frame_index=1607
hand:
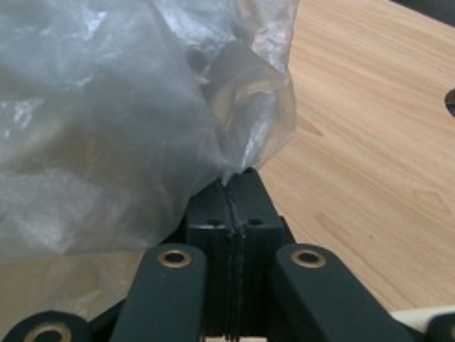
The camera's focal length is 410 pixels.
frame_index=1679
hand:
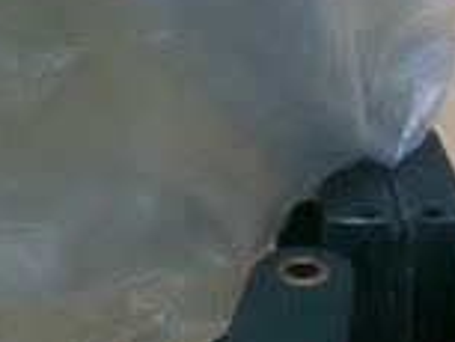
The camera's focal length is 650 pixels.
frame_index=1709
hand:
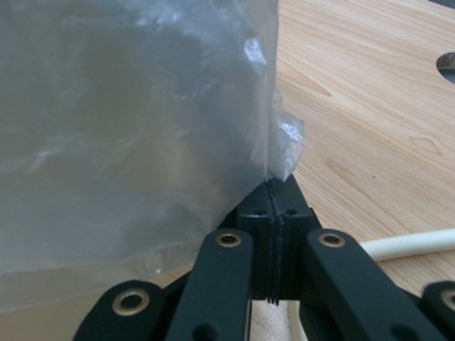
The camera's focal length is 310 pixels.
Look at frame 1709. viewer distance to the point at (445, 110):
21.9 centimeters.
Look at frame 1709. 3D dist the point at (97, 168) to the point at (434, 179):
19.1 centimeters.
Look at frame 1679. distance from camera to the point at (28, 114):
9.3 centimeters.
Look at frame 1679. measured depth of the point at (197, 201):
9.8 centimeters.
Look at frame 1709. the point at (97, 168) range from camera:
8.9 centimeters.
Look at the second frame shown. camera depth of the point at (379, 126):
9.8 centimeters.
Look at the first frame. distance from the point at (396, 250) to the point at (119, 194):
17.9 centimeters.
